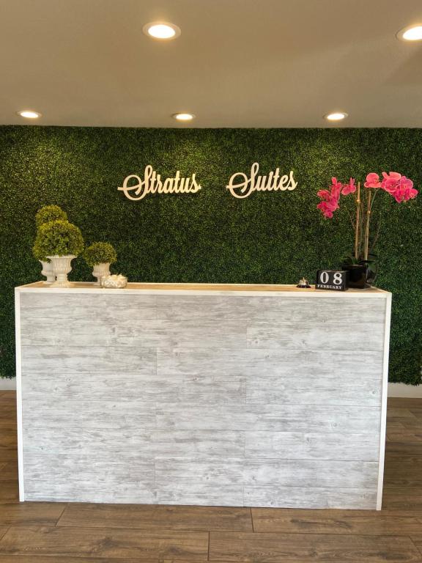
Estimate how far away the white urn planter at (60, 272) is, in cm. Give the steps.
Endpoints: (62, 255), (62, 287)
Physical size ~ 18.1 cm
Apparent size = 287 - 255 = 32 px
Focal length ~ 410 px
Depth = focal length * physical size / apparent size = 410 * 18.1 / 32 = 231.9 cm
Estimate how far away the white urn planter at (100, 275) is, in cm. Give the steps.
Endpoints: (99, 263), (99, 285)
Physical size ~ 13.1 cm
Apparent size = 285 - 263 = 22 px
Depth = focal length * physical size / apparent size = 410 * 13.1 / 22 = 244.1 cm
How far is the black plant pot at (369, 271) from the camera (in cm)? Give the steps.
Endpoints: (366, 259), (370, 286)
Physical size ~ 16.2 cm
Apparent size = sqrt((370 - 366)**2 + (286 - 259)**2) = 27 px
Depth = focal length * physical size / apparent size = 410 * 16.2 / 27 = 246.0 cm
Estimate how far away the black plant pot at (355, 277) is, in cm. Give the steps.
Endpoints: (341, 269), (366, 269)
Physical size ~ 14.5 cm
Apparent size = 366 - 341 = 25 px
Depth = focal length * physical size / apparent size = 410 * 14.5 / 25 = 237.8 cm
